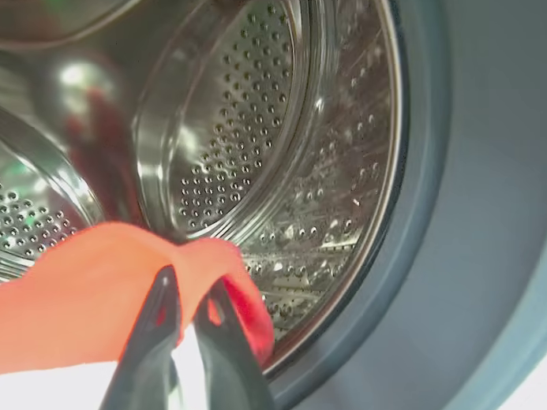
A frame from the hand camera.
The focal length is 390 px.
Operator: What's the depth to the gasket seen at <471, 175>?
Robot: It's roughly 11.8 cm from the lens.
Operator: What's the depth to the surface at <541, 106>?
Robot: It's roughly 9.9 cm from the lens.
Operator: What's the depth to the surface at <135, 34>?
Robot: It's roughly 37.5 cm from the lens.
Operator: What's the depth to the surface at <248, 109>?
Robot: It's roughly 41.1 cm from the lens.
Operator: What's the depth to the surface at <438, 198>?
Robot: It's roughly 12.8 cm from the lens.
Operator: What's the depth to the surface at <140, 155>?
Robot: It's roughly 42.9 cm from the lens.
